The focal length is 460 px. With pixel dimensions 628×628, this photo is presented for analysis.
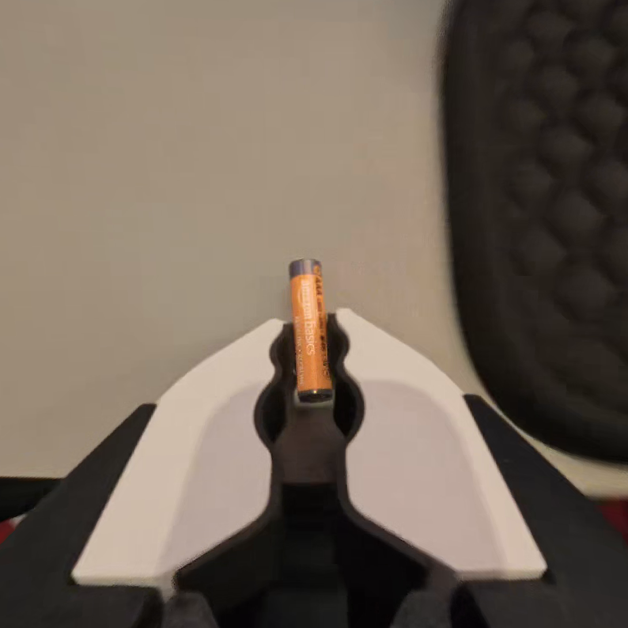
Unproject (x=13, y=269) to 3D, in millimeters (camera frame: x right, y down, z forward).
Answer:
(-111, -15, 174)

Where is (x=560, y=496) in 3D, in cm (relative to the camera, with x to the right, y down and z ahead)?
(4.0, 3.0, 7.3)

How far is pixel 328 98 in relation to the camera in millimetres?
181

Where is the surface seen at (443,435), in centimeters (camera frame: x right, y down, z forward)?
(2.4, 2.3, 8.6)

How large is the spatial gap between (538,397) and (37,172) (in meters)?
0.20

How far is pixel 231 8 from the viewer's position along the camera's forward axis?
201 millimetres

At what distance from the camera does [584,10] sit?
15.5 cm

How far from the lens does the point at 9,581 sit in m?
0.06

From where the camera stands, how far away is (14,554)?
6.4 centimetres

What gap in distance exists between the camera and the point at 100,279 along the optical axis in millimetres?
168

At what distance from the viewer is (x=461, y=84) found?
15.5 cm

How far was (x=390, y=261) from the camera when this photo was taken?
15.6 centimetres

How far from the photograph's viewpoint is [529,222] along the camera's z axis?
13.4 cm
